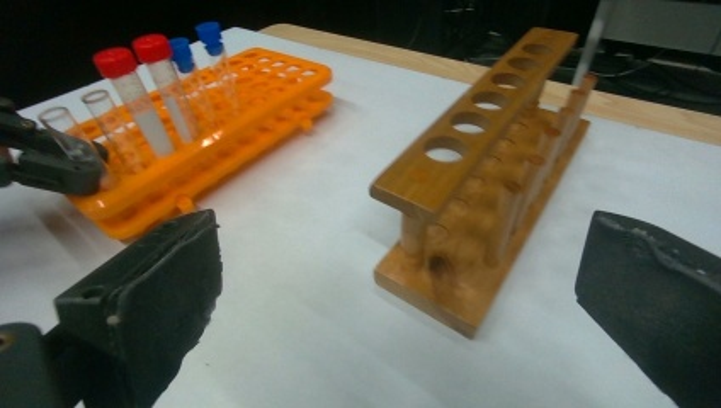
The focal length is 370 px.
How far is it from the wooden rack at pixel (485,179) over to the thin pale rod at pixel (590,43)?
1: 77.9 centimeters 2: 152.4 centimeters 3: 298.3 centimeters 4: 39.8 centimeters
2
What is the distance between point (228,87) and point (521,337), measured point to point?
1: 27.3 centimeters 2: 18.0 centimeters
1
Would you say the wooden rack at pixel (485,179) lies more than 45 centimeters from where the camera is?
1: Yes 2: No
2
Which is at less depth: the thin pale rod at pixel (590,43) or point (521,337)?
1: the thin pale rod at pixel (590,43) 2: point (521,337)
2
